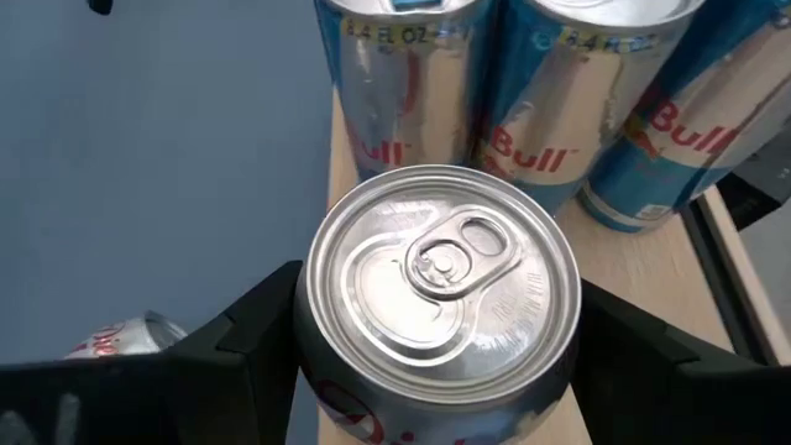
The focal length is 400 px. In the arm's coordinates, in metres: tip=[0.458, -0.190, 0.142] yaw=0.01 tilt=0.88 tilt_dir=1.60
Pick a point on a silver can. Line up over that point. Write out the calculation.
Silver can: pixel (443, 266)
Spot straight below the gripper: (435, 291)
Offset right in the image ≈ 0.000 m
Offset up in the image ≈ -0.005 m (measured in the arm's xy plane; from this camera angle, the point appears above the landing spot)
Image right, in the arm's axes = (cos(yaw), sin(yaw)) = (cos(0.01), sin(0.01)) = (1.000, 0.010)
Image up, in the arm's axes = (-sin(yaw), cos(yaw)) = (-0.010, 1.000)
Move = offset right * image right + offset up * image up = 0.000 * (1.000, 0.010) + (-0.005) * (-0.010, 1.000) = (0.000, -0.005) m
Goal = tip + move = (0.458, -0.190) + (0.000, -0.005) = (0.458, -0.195) m
Distance to move = sqrt(0.000^2 + (-0.005)^2) = 0.005 m
Lined up to begin with (within 0.02 m)? 0.005 < 0.02, so yes
